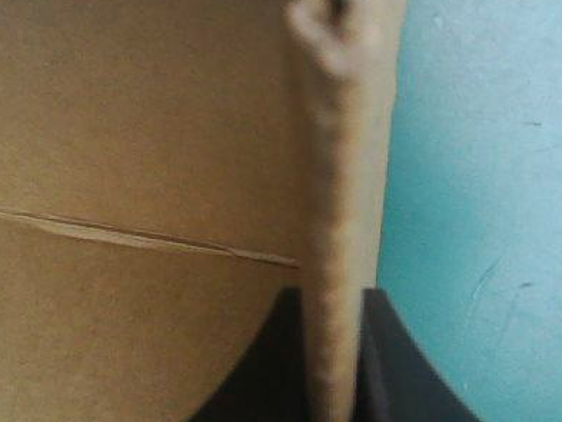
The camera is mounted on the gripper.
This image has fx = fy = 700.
Distance of the spot at (556, 148) from the lens in inches? Round it. Return JSON.
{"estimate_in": 9}
I want to know how far the spot at (515, 139) is from the camera. Answer in inches. Round it. Return JSON.
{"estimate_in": 9}
From where this photo was taken, how far away is the spot at (448, 275) in inches? Round it. Return JSON.
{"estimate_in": 10}
What's the 3D distance the spot at (515, 139) to the spot at (448, 275) in inches? Round it. Return JSON.
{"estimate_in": 2}
Please tell me the depth of the spot at (465, 212) as seen from the camera. Answer in inches. Round it. Return JSON.
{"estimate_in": 9}
What is the depth value of the spot at (511, 149) in inches? Round it. Return JSON.
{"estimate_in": 9}
How far away from the viewer does the spot at (532, 411) sit in inches? Round it. Return JSON.
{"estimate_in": 10}
What distance is the spot at (472, 10) from the camera at in inches? Round it. Return JSON.
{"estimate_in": 9}
